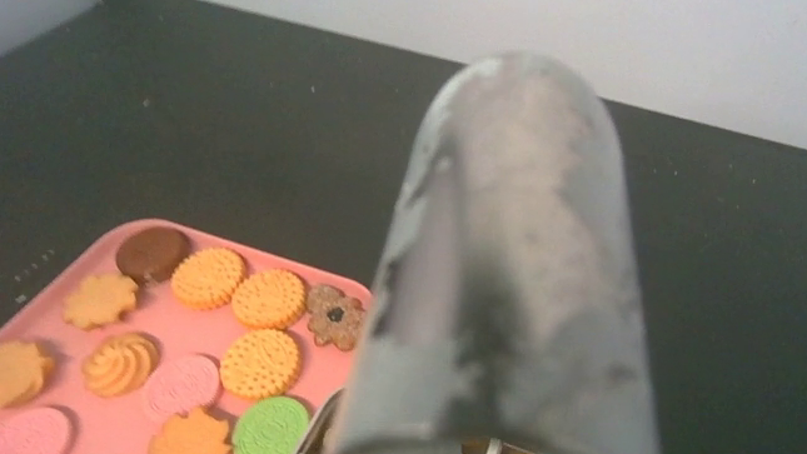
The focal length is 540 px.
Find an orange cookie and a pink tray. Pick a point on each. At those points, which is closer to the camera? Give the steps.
Orange cookie: pixel (209, 273), depth ~ 37.3 cm
Pink tray: pixel (114, 425), depth ~ 31.0 cm
Compare the depths: 31.0 < 37.3
Closer: pink tray
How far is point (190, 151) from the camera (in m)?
0.476
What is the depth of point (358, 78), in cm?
56.7
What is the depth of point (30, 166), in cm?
45.5
